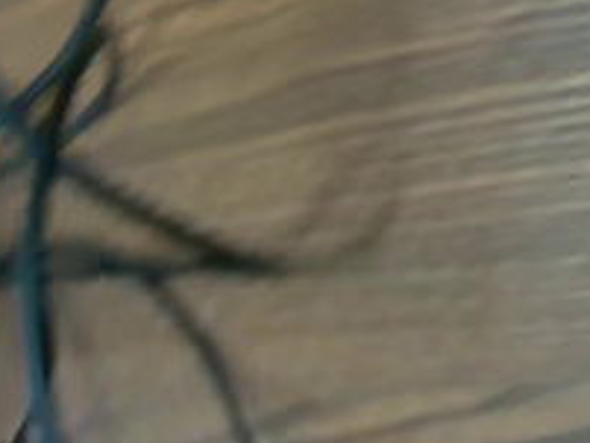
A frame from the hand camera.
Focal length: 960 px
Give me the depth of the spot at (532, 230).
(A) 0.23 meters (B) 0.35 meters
A
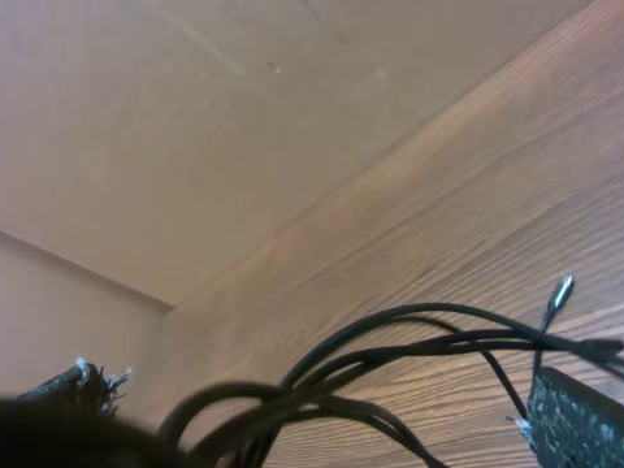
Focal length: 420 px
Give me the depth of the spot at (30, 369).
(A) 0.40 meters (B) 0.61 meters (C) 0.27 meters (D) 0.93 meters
D
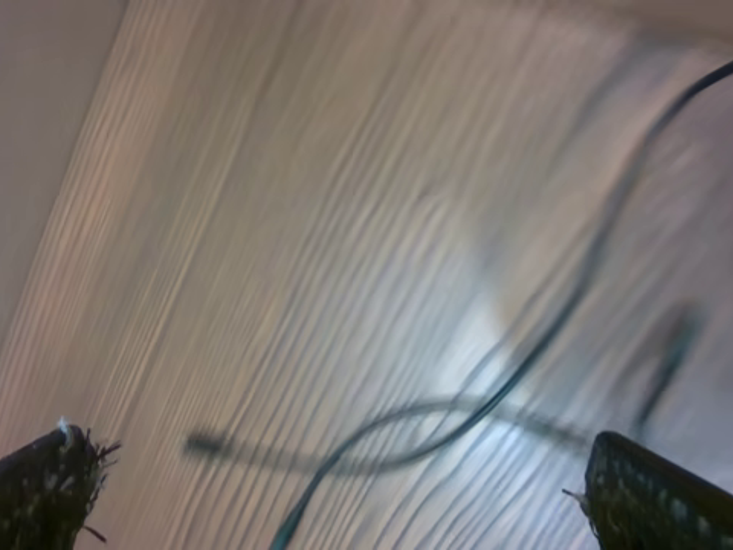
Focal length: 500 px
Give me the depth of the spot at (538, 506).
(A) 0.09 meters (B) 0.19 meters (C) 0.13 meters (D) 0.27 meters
D
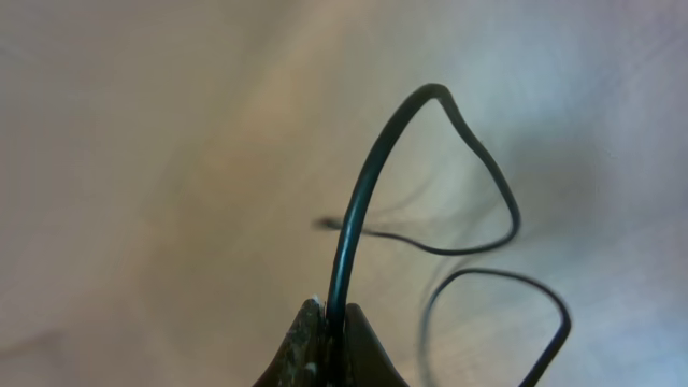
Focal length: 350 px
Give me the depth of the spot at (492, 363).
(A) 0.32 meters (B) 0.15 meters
A
